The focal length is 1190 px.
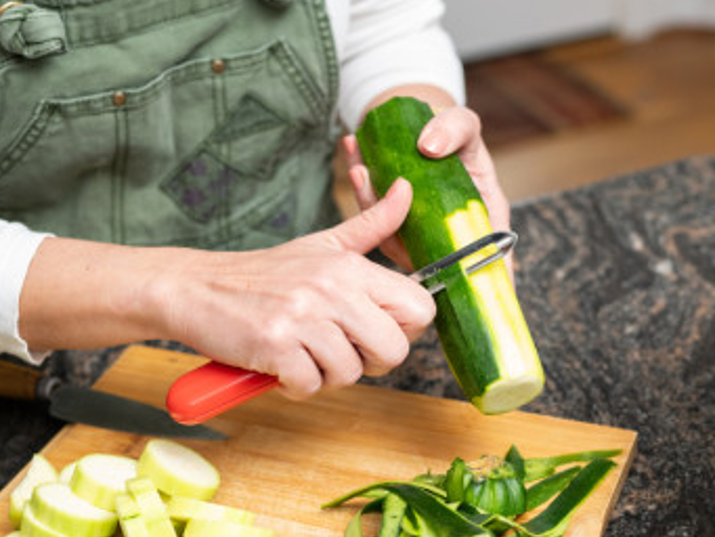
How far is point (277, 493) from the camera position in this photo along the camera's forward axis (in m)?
0.96

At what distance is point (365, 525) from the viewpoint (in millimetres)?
921

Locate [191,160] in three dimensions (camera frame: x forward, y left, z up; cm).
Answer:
(130, 18, 12)

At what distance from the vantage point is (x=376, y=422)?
104 centimetres

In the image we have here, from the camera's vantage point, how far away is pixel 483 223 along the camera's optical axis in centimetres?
100

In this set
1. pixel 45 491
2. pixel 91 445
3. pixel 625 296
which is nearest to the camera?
pixel 45 491

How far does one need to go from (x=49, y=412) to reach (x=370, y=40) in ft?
1.94

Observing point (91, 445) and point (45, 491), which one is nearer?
point (45, 491)

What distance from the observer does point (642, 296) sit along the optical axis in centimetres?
123

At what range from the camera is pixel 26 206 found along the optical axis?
1265 mm

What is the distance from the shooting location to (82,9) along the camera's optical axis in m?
1.15

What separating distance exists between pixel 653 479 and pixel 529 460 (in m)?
0.11

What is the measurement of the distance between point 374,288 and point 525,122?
2.87 m

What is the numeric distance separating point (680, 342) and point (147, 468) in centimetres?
54

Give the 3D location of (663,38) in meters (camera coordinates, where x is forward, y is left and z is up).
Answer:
(4.30, -1.11, 0.83)

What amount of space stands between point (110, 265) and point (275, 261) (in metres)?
0.14

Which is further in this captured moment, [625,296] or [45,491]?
[625,296]

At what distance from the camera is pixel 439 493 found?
0.88 m

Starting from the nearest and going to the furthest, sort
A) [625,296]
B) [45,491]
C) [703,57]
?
[45,491]
[625,296]
[703,57]

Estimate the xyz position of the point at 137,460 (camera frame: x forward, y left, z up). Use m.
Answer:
(0.99, 0.18, -0.16)

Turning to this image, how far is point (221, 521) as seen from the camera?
867 mm

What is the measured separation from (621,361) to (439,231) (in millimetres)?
264

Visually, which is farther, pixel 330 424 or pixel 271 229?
pixel 271 229
